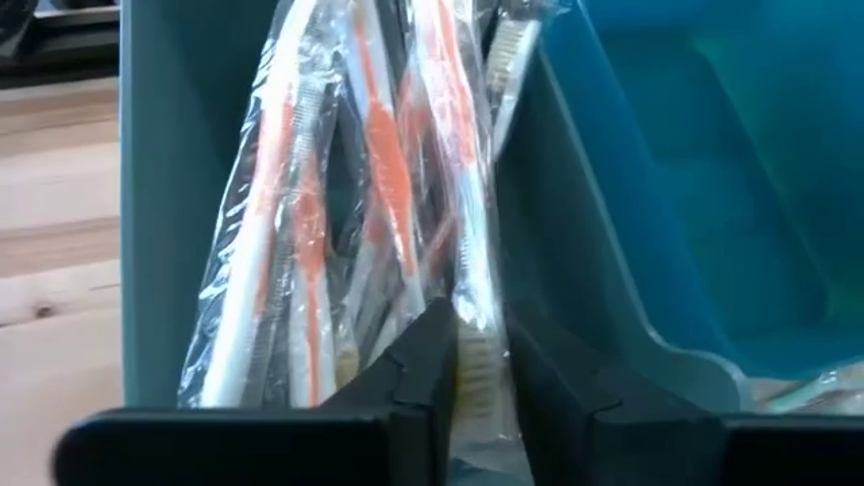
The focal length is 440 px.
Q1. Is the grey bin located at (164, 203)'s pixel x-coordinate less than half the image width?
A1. yes

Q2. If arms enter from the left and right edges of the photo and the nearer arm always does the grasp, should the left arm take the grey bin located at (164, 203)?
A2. yes

